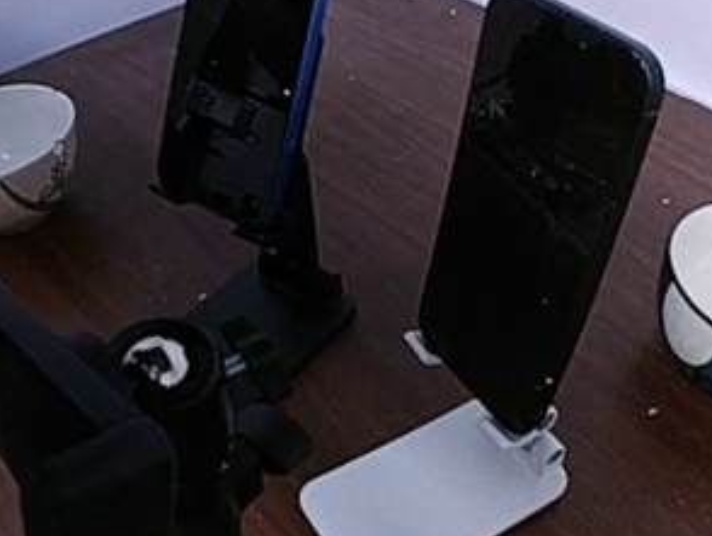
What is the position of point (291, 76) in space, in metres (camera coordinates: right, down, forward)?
(-0.025, -0.077, 0.326)

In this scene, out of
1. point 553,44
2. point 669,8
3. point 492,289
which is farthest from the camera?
point 669,8

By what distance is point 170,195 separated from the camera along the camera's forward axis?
1.226 ft

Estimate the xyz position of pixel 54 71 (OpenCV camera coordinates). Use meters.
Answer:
(-0.263, -0.174, 0.675)

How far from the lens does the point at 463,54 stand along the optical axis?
0.671m

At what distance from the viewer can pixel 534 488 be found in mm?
355

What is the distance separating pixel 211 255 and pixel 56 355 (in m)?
0.356

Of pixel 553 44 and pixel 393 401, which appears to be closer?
pixel 553 44

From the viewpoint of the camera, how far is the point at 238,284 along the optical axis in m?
0.455

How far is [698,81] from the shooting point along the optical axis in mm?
636

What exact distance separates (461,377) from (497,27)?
0.130 meters

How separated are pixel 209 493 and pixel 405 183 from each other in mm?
376

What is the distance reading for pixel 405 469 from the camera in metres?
0.365

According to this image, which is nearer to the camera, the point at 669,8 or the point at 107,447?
the point at 107,447

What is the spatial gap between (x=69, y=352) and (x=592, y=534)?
0.281 m

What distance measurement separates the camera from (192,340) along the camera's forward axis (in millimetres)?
165

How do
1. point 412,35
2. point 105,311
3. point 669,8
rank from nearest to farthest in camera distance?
point 105,311 → point 669,8 → point 412,35

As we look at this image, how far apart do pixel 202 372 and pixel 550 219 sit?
0.135 metres

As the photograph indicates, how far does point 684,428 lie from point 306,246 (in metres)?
0.213

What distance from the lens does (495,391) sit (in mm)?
297

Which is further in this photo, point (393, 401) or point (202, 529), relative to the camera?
point (393, 401)

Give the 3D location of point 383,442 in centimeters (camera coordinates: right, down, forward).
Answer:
(1.4, 8.2, 38.4)

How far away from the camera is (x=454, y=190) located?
293 millimetres
